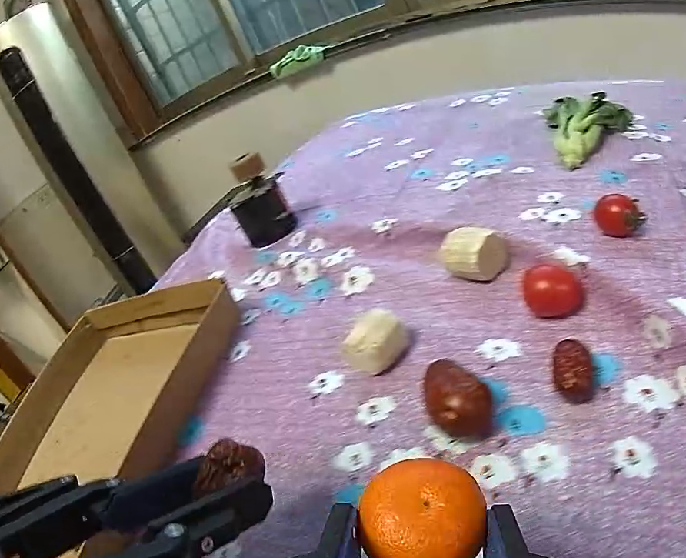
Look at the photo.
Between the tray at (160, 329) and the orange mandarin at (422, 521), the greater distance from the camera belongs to the tray.
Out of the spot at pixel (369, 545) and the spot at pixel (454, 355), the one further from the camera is the spot at pixel (454, 355).
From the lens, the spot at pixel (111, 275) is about 2022 millimeters away.
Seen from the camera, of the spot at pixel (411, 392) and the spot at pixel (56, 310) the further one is the spot at pixel (56, 310).
